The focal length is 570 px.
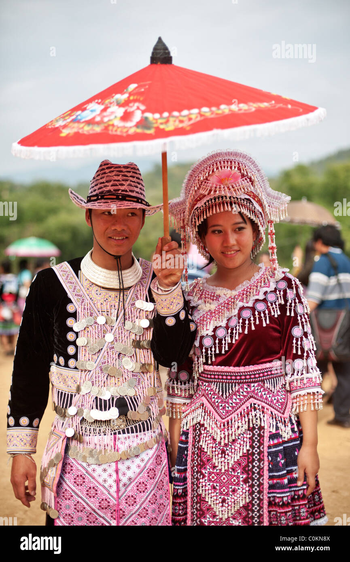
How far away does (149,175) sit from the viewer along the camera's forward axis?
76.4 m

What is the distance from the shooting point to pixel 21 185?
54875 mm

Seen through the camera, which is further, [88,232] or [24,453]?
[88,232]

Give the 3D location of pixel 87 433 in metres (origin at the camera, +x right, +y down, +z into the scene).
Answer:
(-0.34, 0.60, 2.23)

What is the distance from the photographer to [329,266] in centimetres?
591

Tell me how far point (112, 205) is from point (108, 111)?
47 centimetres

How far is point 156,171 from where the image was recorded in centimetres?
7425

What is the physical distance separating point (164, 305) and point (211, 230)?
427 mm

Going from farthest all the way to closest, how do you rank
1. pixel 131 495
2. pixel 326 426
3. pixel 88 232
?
pixel 88 232 > pixel 326 426 > pixel 131 495

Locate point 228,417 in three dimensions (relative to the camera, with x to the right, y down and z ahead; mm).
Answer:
(218, 559, 2332)

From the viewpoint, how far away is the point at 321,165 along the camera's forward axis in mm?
53625

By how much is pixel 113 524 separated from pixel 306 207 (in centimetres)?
785

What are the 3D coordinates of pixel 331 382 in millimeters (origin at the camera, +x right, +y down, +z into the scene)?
(2168, 1409, 7867)

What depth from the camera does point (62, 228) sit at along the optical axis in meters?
38.3

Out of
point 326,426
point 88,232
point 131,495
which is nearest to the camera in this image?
point 131,495

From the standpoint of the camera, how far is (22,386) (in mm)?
2424

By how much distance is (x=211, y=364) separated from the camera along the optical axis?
240 centimetres

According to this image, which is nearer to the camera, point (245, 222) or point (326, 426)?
point (245, 222)

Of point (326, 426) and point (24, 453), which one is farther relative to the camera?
point (326, 426)

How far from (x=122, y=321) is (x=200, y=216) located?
0.55 metres

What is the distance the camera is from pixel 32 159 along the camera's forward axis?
1.84m

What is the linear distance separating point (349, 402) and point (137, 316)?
4.47 m

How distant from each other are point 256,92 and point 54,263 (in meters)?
1.41
